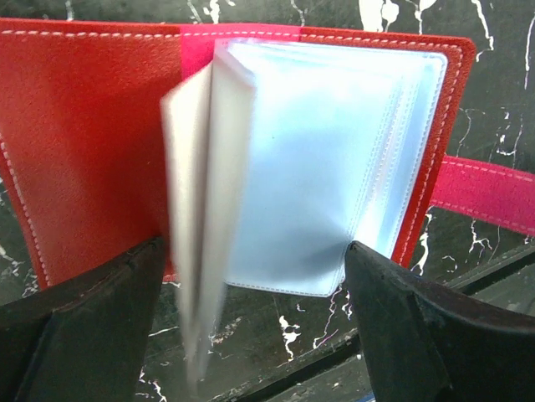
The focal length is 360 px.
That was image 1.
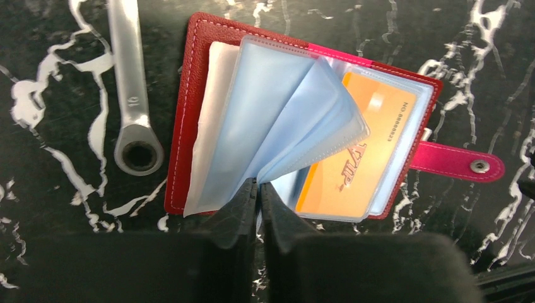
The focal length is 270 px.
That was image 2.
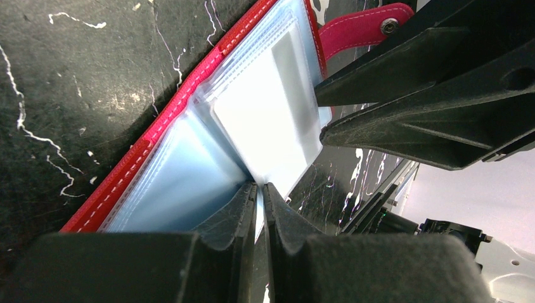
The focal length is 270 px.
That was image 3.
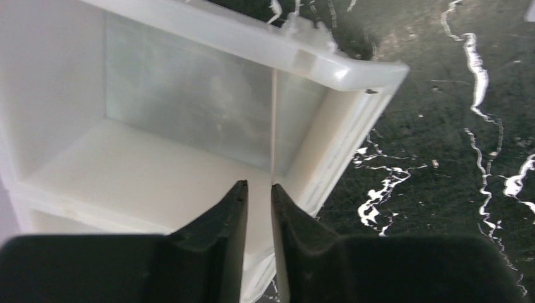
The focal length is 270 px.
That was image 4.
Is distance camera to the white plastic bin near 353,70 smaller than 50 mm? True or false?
False
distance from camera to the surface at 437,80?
Approximately 166 mm
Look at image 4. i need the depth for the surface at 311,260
Approximately 43 mm
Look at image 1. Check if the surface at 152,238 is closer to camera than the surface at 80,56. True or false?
False
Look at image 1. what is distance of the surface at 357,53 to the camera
Approximately 115 mm
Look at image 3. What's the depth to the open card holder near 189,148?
Approximately 108 mm
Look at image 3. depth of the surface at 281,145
Approximately 150 mm
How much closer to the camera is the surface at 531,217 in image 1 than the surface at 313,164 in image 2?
34 mm
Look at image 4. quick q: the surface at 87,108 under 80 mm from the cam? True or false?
False
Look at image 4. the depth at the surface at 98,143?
Approximately 181 mm
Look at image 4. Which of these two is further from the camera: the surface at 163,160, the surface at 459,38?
The surface at 163,160
